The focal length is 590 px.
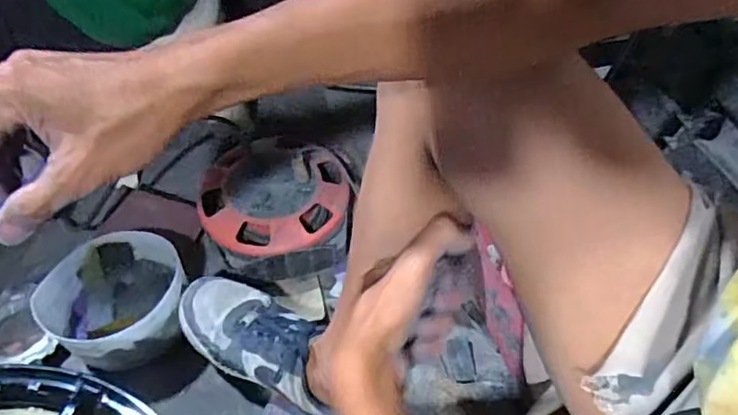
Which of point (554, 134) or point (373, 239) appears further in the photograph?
point (373, 239)

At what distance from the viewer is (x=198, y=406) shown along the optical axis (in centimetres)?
70.4

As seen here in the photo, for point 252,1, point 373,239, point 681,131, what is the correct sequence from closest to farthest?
point 373,239 → point 681,131 → point 252,1

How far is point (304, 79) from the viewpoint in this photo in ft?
1.066

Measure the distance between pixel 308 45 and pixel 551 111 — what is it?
0.160 meters

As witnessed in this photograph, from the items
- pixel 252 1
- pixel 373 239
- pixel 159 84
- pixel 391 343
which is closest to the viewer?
pixel 159 84

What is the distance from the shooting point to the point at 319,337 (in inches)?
24.08

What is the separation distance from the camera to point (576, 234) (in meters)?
0.384

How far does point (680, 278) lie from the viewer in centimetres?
37.1

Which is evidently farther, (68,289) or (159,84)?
(68,289)

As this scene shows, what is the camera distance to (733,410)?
0.292 metres

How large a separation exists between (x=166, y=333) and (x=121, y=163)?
414mm

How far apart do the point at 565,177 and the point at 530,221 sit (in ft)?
0.119

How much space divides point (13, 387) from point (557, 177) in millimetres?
487

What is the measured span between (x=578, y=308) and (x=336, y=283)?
1.441ft

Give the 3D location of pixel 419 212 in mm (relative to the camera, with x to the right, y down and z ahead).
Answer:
(40, 4, 468)

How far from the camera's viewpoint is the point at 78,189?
0.322m

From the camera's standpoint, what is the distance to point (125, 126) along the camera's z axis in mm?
310

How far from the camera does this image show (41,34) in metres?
0.657

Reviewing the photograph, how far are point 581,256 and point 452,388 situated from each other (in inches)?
15.15

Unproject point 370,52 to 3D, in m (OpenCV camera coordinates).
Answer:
(0.001, -0.084, 0.322)

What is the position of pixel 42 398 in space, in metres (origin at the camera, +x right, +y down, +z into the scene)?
(-0.285, 0.167, 0.519)

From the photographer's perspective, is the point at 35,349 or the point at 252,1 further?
the point at 252,1
